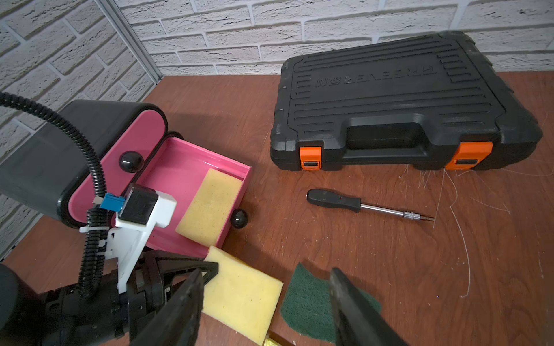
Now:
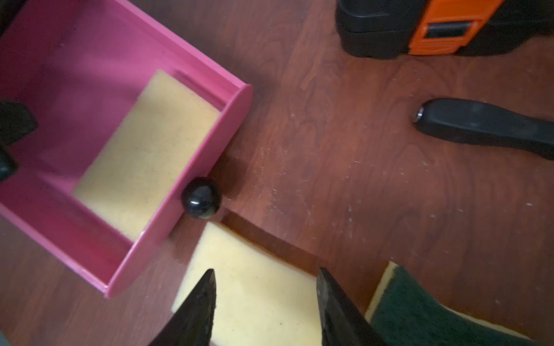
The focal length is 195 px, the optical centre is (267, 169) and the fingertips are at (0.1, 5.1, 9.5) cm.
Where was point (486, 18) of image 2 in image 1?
[320, 160]
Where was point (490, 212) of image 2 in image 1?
[338, 236]
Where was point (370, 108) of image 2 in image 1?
[291, 193]
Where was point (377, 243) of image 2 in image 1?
[294, 256]
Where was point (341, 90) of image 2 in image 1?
[278, 184]
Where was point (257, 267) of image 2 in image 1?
[237, 270]
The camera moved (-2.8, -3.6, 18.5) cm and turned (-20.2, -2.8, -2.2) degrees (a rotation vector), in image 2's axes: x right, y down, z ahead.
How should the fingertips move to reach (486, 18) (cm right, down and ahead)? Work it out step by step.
Match in image 1: (320, 160)
Lens distortion: small
Without the rotation = (320, 160) rotated by (20.2, 2.8, 2.2) degrees = (337, 89)
Parallax in x = 337 - 486 = -149 px
Pixels from centre = 337 - 267 = 70 px
Depth = (focal length * move right - pixels from centre * move ahead) / parallax = (195 * (-2.8) - 70 * 18.5) / (-149) = (-546 - 1295) / (-149) = -1841 / (-149) = 12.4 cm
Right of the camera ≈ 14.1 cm
Down from the camera ≈ -9.0 cm
From the fingertips = (right, down, depth) - fingertips = (14.1, -9.0, 12.4) - (0.1, 5.1, 9.5) = (14.0, -14.1, 2.9) cm
Between the fingers? no
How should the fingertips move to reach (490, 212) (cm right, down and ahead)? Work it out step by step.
Match in image 1: (338, 236)
Lens distortion: small
Without the rotation = (338, 236) rotated by (20.2, 2.8, 2.2) degrees = (343, 168)
Parallax in x = 343 - 490 = -147 px
Pixels from centre = 343 - 267 = 76 px
Depth = (focal length * move right - pixels from centre * move ahead) / parallax = (195 * (-2.8) - 76 * 18.5) / (-147) = (-546 - 1406) / (-147) = -1952 / (-147) = 13.3 cm
Right of the camera ≈ 15.3 cm
Down from the camera ≈ 2.7 cm
From the fingertips = (right, down, depth) - fingertips = (15.3, 2.7, 13.3) - (0.1, 5.1, 9.5) = (15.2, -2.4, 3.8) cm
Between the fingers? no
